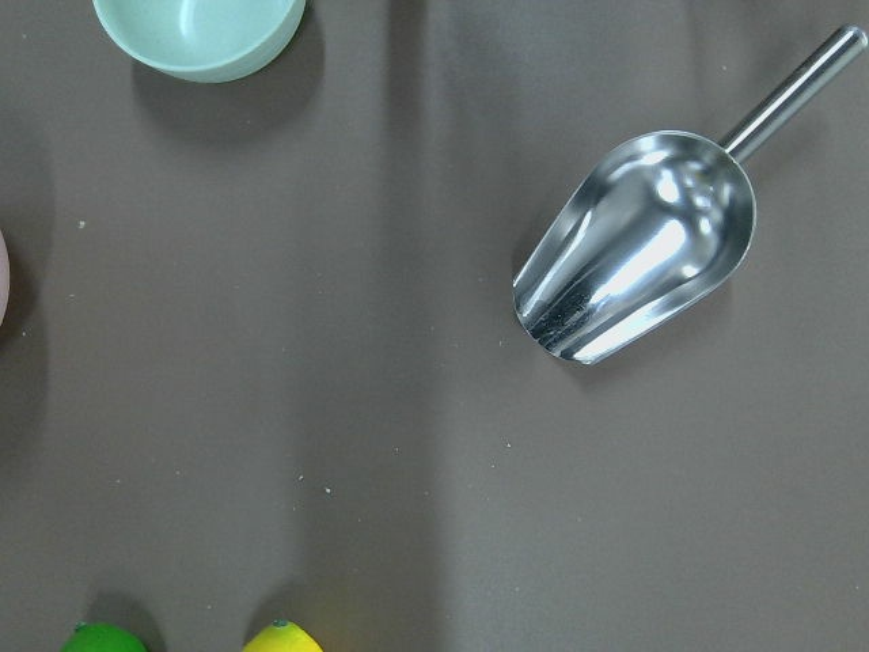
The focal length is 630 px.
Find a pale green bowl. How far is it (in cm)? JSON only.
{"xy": [209, 41], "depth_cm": 42.0}
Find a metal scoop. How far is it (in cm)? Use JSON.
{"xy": [653, 231], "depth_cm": 37.2}
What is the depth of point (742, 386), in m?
0.38
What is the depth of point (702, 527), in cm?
37.6
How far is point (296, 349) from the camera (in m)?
0.41
